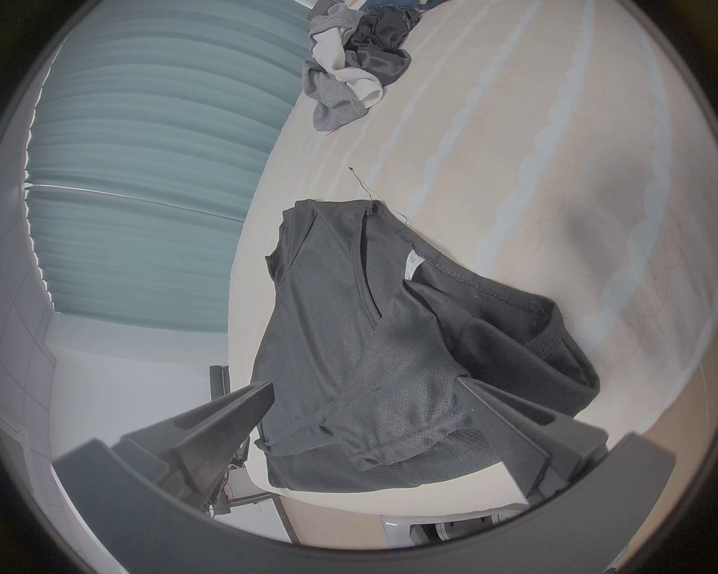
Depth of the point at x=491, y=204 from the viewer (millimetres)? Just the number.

107

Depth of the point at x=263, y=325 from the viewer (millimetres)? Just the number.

450

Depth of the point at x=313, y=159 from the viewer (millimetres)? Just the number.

356

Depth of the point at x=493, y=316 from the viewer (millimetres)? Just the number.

99

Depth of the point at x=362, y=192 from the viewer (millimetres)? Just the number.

212

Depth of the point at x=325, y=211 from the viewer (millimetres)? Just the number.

241

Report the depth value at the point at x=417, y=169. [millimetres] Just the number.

157

